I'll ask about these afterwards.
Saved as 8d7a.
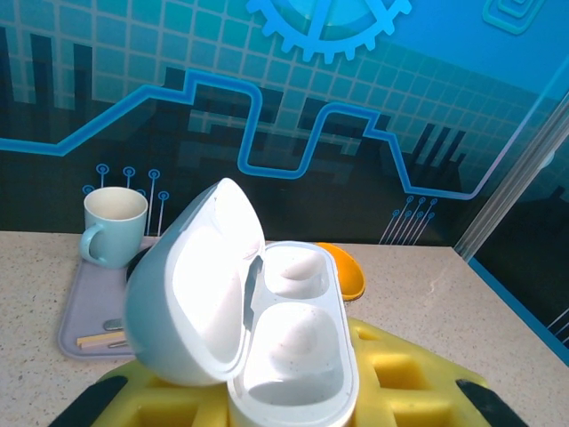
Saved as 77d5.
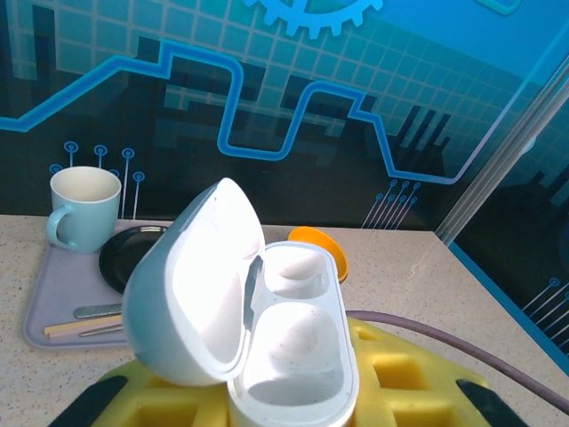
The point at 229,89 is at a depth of 511 mm.
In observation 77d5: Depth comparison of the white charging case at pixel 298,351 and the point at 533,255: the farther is the point at 533,255.
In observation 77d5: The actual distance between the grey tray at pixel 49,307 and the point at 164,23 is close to 376 mm.
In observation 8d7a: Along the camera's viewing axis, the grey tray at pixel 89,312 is 452 mm out.
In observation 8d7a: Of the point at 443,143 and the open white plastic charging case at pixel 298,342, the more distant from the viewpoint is the point at 443,143.
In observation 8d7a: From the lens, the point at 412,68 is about 581 mm away.
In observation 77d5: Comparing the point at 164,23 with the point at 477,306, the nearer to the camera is the point at 164,23.
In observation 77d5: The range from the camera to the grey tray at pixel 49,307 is 414 mm.
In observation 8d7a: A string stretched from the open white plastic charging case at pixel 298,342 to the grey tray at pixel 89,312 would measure 475 mm.
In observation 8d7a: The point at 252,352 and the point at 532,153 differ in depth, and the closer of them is the point at 252,352.
